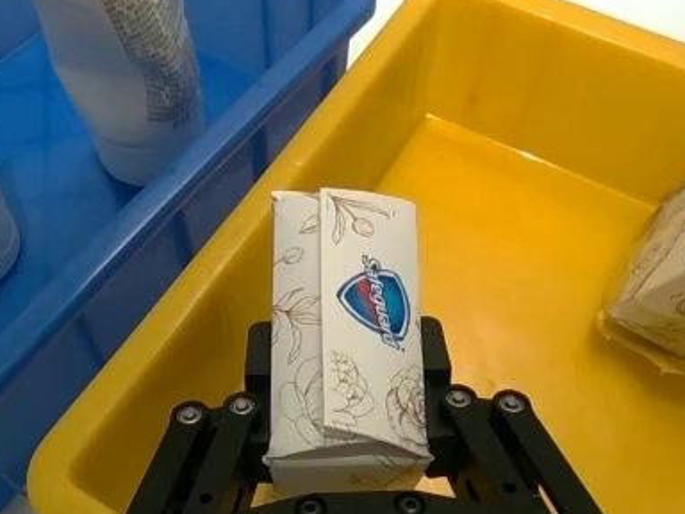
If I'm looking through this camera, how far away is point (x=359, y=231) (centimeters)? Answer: Its depth is about 16.1 cm.
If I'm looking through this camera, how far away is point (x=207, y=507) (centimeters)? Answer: Its depth is about 12.9 cm.
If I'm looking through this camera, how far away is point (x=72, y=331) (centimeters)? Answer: Its depth is about 19.6 cm.
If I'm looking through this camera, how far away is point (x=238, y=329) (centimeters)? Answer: Its depth is about 21.4 cm.
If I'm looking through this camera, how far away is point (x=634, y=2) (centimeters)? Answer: Its depth is about 36.6 cm.
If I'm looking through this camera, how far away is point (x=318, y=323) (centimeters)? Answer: Its depth is about 15.1 cm.
